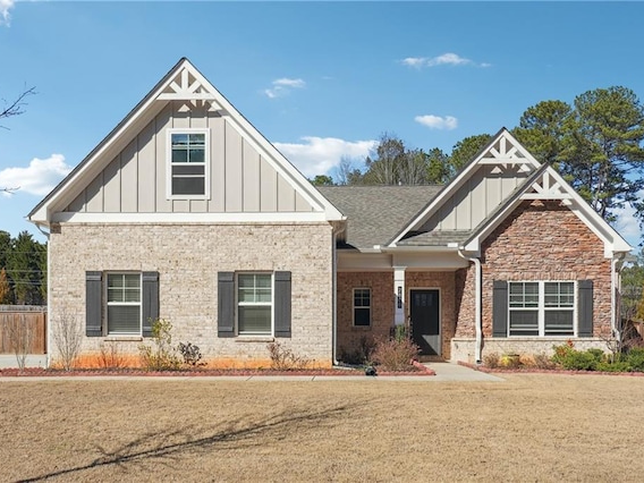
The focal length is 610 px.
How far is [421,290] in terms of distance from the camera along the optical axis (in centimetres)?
1908

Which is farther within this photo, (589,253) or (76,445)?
(589,253)

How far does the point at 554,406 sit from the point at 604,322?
277 inches

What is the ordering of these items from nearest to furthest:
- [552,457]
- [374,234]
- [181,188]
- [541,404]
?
[552,457], [541,404], [181,188], [374,234]

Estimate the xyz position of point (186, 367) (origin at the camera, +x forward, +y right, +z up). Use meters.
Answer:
(15.61, -3.44, -3.21)

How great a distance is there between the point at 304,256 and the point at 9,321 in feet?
42.5

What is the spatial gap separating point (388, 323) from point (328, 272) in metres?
4.13

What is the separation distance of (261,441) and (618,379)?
10250 mm

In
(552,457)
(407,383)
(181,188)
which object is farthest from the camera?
(181,188)

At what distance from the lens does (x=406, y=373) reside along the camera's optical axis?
1493cm

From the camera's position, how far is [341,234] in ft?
57.8

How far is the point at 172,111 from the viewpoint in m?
15.9

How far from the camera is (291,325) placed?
1572cm

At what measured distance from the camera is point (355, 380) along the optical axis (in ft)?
45.4

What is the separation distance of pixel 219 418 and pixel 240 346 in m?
6.05

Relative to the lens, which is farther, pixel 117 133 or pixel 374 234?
pixel 374 234

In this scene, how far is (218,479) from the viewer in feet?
22.2

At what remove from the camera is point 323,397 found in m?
11.6

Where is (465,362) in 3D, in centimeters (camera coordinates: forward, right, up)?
(1746, 409, -344)

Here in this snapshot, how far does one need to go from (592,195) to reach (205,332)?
37.0m

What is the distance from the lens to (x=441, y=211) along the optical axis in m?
18.8

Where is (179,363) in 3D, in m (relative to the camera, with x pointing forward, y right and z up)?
(15.67, -3.62, -3.10)
